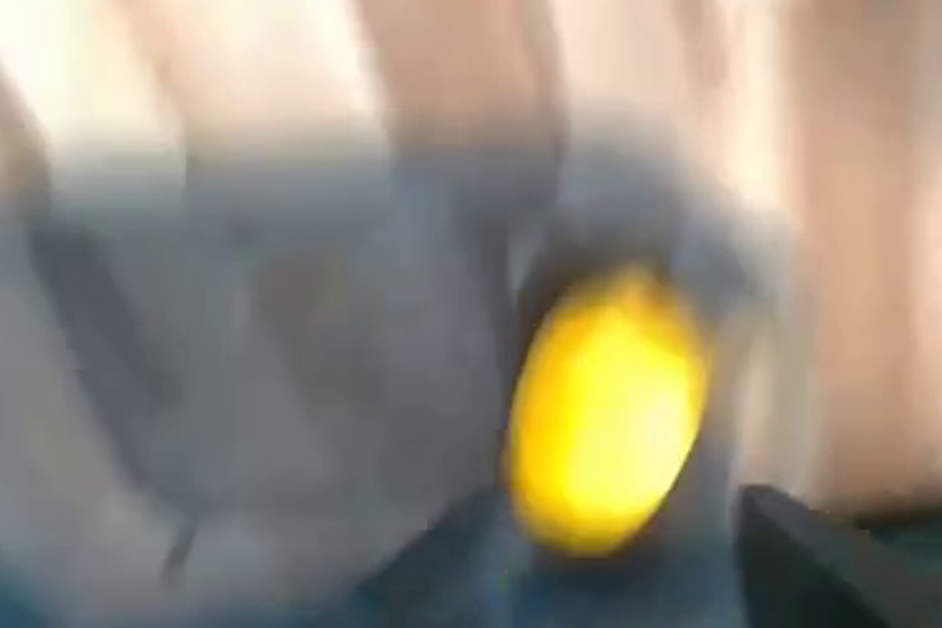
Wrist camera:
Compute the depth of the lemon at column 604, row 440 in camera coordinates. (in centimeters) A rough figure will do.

19 centimeters

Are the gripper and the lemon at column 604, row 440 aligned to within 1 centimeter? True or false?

False

